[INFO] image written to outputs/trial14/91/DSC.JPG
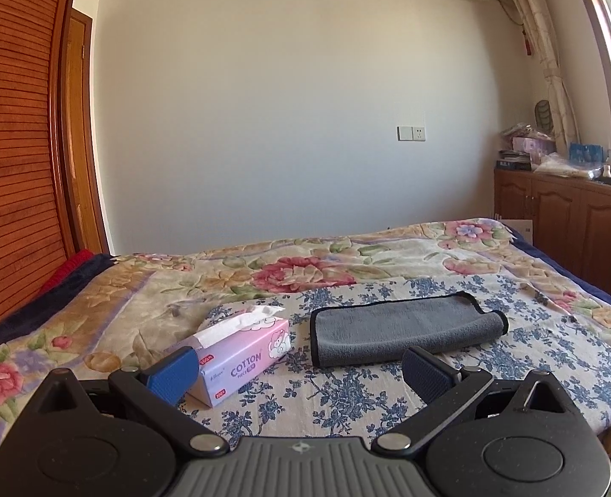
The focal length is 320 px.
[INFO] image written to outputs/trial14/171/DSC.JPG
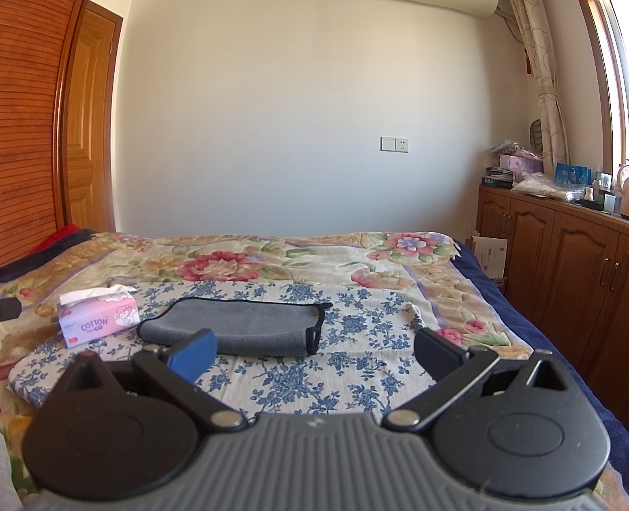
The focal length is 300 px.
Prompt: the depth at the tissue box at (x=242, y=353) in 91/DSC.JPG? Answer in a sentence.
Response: From the look of it, the tissue box at (x=242, y=353) in 91/DSC.JPG is 1.2 ft from the camera.

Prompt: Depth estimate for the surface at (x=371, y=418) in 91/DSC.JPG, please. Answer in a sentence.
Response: The photo places the surface at (x=371, y=418) in 91/DSC.JPG at a depth of 1.0 ft.

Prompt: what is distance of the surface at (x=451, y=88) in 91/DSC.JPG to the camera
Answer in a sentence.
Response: The distance between the lens and the surface at (x=451, y=88) in 91/DSC.JPG is 5.4 ft.

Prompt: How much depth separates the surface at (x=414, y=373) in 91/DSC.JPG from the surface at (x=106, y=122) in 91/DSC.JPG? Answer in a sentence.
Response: The additional distance from the camera to the surface at (x=106, y=122) in 91/DSC.JPG, beyond the surface at (x=414, y=373) in 91/DSC.JPG, is 4.9 ft.

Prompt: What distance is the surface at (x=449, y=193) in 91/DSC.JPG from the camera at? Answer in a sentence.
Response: The camera is separated from the surface at (x=449, y=193) in 91/DSC.JPG by 6.0 ft.

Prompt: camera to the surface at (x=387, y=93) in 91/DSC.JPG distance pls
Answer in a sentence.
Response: Relative to the camera, the surface at (x=387, y=93) in 91/DSC.JPG sits at a depth of 5.5 ft.

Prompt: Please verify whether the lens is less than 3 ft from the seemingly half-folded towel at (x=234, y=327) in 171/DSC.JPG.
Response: yes

